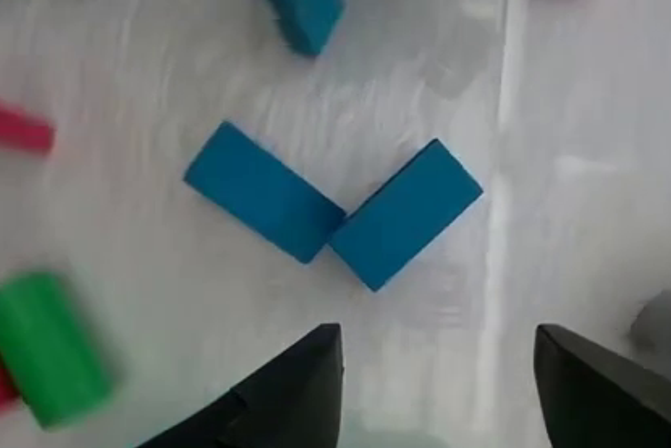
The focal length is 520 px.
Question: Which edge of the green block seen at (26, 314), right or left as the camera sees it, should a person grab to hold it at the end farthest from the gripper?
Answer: Left

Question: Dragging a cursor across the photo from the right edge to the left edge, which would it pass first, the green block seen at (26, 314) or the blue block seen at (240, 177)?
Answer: The blue block

